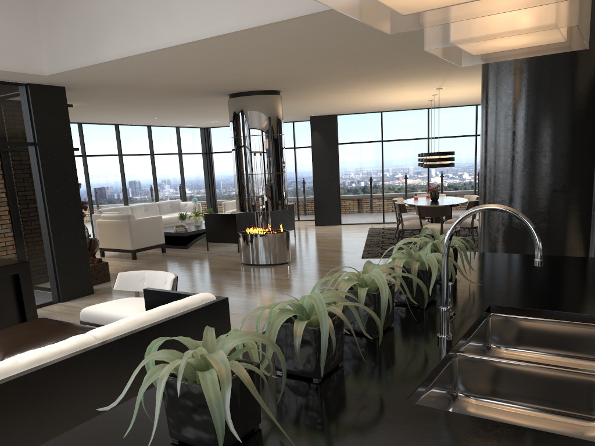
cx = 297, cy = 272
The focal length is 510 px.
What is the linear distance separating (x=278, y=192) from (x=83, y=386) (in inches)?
232

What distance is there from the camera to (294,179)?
14409 millimetres

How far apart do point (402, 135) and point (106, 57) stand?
865 cm

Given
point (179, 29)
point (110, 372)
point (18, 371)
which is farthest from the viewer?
point (179, 29)

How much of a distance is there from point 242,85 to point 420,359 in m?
6.53

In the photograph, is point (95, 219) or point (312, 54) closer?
point (312, 54)

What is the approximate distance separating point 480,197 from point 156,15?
3.35 m

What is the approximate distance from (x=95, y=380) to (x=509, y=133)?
3.12 m

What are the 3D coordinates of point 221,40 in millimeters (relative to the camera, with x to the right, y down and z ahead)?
(-678, -2075, 4589)

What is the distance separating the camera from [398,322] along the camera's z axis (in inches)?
70.1

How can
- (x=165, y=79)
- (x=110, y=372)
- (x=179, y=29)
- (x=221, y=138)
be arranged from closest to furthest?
(x=110, y=372), (x=179, y=29), (x=165, y=79), (x=221, y=138)

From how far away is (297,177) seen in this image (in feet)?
47.2

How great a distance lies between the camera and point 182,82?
669cm

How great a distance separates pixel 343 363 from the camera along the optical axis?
1.45 metres

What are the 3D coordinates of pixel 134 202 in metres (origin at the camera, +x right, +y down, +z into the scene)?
(-4.01, -1.70, 12.64)

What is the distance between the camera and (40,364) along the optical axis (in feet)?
8.07

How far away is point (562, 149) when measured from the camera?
141 inches

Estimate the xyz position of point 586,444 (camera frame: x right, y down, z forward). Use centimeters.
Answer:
(56, 33, 99)

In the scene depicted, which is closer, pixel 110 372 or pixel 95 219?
pixel 110 372

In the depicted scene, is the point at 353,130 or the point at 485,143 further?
the point at 353,130

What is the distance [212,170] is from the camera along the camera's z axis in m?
14.7

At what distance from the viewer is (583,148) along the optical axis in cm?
364

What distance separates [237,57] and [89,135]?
24.2 ft
